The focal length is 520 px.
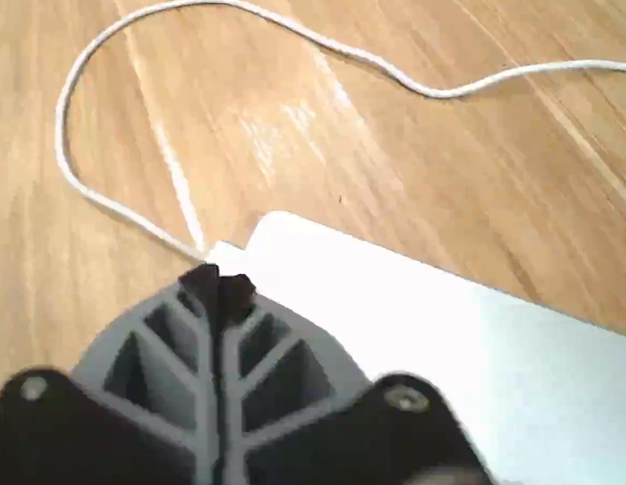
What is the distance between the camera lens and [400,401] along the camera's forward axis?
0.084 m

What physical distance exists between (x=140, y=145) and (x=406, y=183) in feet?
0.397

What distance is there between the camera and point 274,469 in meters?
0.067

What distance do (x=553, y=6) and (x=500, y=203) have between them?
0.126 metres

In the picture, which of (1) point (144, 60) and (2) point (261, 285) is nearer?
(2) point (261, 285)

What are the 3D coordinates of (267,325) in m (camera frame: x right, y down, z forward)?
(-0.008, 0.016, 0.103)

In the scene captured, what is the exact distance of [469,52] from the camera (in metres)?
0.252

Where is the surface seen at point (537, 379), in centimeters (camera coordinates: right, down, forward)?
(7.1, 4.4, 17.5)

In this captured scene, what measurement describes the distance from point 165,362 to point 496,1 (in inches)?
10.30

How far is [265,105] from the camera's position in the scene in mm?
241

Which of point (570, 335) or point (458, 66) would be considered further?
point (458, 66)

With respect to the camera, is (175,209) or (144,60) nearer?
(175,209)

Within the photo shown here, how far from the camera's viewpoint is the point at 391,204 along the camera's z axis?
0.719ft

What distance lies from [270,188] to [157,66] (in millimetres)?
97

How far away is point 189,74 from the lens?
0.250m

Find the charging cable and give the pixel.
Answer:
(207,0)

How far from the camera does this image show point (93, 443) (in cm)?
6.7

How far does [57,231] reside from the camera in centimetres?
21.5
